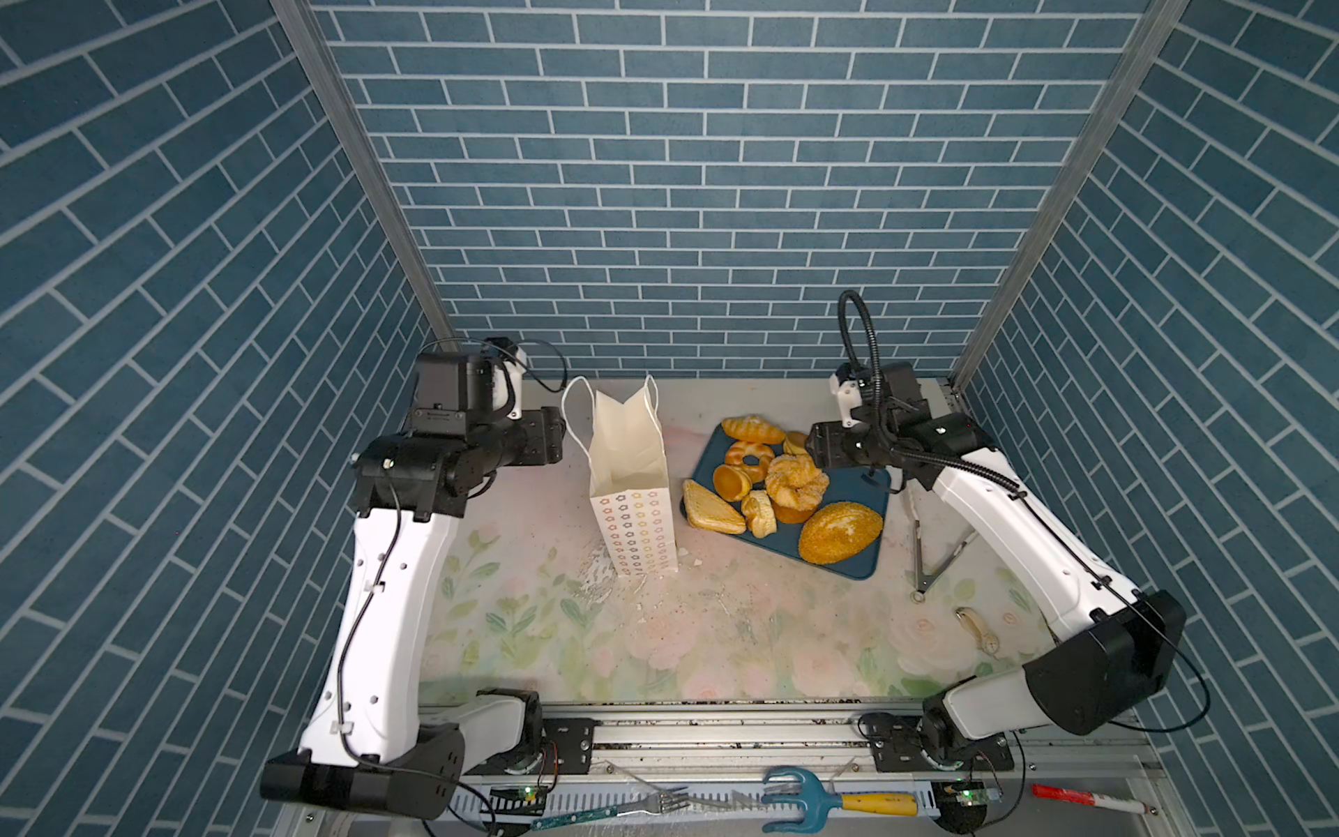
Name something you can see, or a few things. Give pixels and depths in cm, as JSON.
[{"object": "dark teal tray", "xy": [872, 492], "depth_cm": 103.3}, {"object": "small wooden piece", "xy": [986, 642], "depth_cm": 83.4}]
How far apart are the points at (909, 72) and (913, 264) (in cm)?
35.2
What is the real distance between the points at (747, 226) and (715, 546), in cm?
61.2
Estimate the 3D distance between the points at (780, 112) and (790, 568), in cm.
77.5
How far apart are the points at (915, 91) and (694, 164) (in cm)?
36.5
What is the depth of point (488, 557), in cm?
95.6
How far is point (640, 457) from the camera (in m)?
0.986
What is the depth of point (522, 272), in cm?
106.8
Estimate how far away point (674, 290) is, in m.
1.092
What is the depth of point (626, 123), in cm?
84.6
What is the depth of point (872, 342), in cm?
59.3
